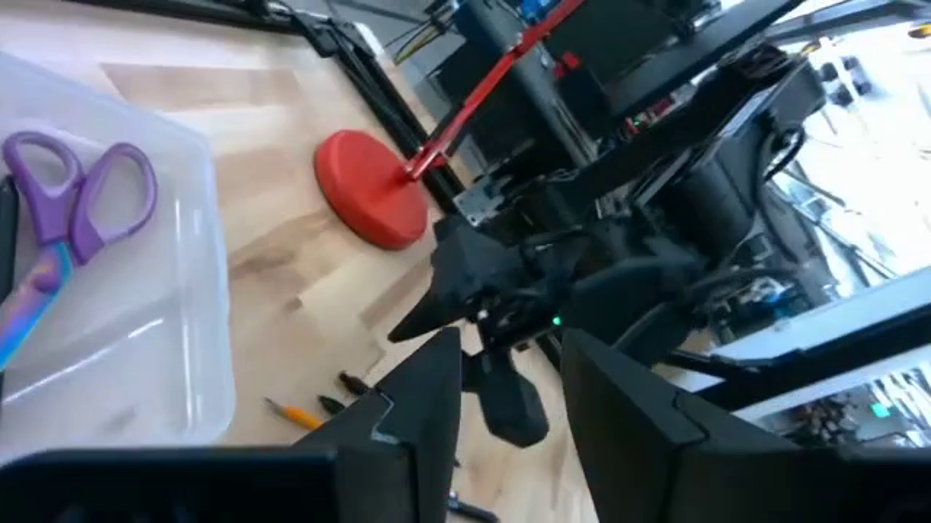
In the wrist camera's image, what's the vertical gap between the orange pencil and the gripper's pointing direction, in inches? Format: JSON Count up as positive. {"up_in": -5.8}
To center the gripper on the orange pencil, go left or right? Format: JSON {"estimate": "left"}
